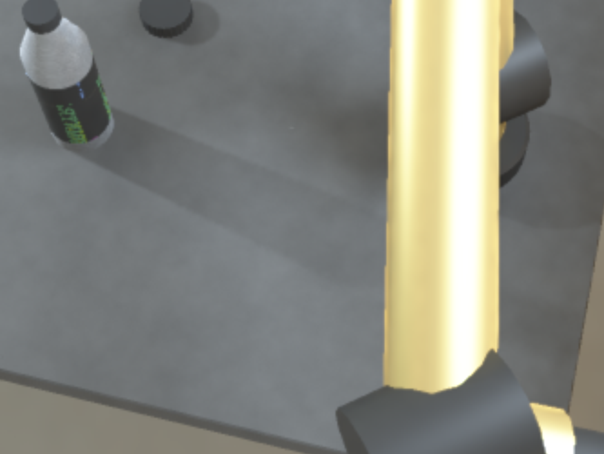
> Give me the depth of the cap located at (165, 11). (Unit: centimeters) No need to be exact. Return JSON.
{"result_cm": 117}
> Say the depth of the spot at pixel (180, 236). (Unit: centimeters) No need to be exact. Return JSON.
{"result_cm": 107}
> Tell me the distance between the camera and the bottle located at (64, 77). (Unit: centimeters) No need to be exact. Return JSON.
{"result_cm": 101}
> For my depth test, please say which of the spot at pixel (6, 49) and the spot at pixel (588, 438) is the farther object. Return JSON.
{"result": "spot at pixel (6, 49)"}
> Give an estimate of the distance between the cap located at (165, 11) and the bottle located at (64, 77). (Unit: centimeters) No need to be exact. Return JSON.
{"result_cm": 19}
> Is the separation between the spot at pixel (274, 11) and the camera under 73 cm? Return JSON.
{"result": false}
